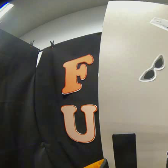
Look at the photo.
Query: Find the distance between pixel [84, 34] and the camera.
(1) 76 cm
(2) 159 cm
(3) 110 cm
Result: 3
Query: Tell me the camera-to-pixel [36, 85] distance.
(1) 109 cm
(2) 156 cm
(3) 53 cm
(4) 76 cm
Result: 1
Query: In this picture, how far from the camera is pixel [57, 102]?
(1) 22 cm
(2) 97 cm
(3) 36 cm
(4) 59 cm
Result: 2
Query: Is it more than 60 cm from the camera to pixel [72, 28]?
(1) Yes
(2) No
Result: 1
